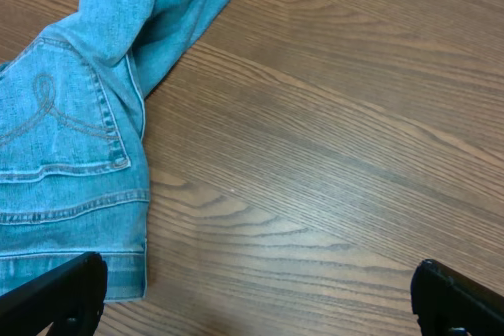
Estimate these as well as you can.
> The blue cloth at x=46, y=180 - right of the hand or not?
No
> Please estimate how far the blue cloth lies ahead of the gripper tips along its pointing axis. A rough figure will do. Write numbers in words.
One hundred eighty-one millimetres
